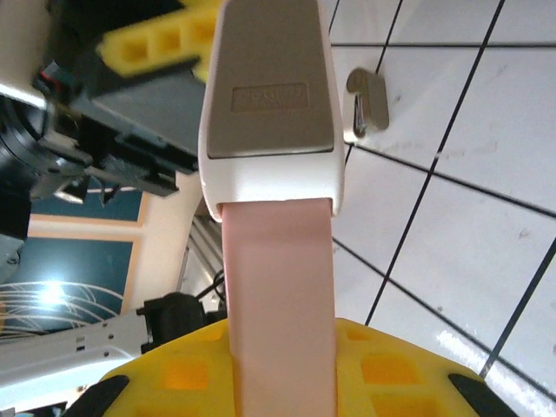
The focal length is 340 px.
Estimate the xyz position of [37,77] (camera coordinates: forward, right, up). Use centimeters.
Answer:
(12.8, -9.1, 5.1)

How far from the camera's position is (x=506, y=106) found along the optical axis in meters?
0.24

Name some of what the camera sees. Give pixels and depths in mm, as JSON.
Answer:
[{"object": "stapler", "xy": [276, 261], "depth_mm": 69}]

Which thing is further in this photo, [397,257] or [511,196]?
[397,257]

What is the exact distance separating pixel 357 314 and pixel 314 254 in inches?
11.37

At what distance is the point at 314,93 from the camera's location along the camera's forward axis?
0.07 m

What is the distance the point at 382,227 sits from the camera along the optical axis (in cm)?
31.9

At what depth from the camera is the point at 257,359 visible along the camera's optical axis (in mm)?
70

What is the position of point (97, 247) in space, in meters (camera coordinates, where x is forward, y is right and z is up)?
(0.649, -0.342, -0.067)

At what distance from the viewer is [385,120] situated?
32.0 cm

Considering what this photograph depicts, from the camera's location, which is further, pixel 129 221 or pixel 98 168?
pixel 129 221

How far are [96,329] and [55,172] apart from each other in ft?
0.86

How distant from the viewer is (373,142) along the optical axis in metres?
0.34

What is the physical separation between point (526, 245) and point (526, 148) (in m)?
0.07

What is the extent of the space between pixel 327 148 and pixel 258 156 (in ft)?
0.04

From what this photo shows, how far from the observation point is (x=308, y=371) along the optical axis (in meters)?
0.07

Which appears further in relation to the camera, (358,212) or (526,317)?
(358,212)

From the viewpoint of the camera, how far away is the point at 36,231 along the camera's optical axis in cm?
58.4
